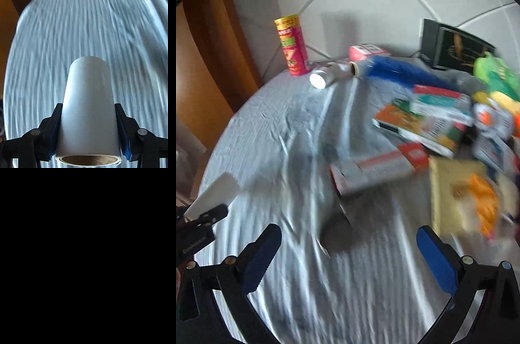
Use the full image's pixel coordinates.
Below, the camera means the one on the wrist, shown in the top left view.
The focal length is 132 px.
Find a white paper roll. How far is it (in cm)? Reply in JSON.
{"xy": [87, 107], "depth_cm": 8.9}
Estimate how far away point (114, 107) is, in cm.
10.1
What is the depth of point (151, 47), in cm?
19.3
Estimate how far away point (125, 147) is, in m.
0.07
